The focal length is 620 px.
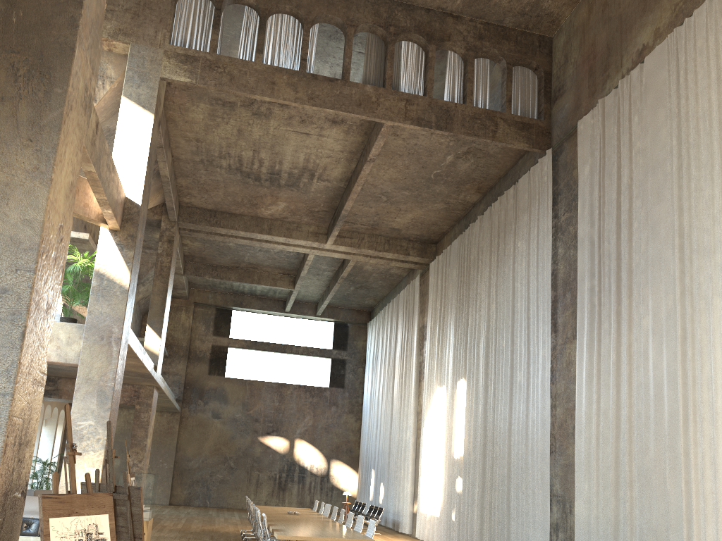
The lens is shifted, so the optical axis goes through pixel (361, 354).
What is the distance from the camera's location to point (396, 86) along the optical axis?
1299 centimetres

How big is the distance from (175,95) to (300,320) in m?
44.4

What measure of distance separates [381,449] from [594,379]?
1375 centimetres

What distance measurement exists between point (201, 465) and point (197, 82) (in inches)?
718

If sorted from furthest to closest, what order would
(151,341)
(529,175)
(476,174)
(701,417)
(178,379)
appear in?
(178,379)
(151,341)
(476,174)
(529,175)
(701,417)

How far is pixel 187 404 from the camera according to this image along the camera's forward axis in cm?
2682

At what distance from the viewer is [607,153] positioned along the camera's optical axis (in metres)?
10.7

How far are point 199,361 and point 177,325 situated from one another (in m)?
1.85

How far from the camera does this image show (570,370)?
450 inches

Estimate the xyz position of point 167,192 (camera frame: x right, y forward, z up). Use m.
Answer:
(-5.17, 16.56, 4.32)

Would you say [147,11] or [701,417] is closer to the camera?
[701,417]

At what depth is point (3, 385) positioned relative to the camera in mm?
3785

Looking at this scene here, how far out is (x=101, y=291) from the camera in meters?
10.6

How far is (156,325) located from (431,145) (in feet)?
30.3

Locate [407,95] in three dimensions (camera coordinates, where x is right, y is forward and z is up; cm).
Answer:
(94, 1261, 527)

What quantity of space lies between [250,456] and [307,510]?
10.9m

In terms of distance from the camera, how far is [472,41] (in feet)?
43.3

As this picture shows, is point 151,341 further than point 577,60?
Yes

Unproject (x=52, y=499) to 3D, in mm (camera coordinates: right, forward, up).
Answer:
(-1886, 3789, -887)

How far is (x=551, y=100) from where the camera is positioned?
43.9 feet

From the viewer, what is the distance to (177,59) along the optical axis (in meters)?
11.7

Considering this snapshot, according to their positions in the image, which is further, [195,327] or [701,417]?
[195,327]

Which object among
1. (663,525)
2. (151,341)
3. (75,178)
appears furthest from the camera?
(151,341)
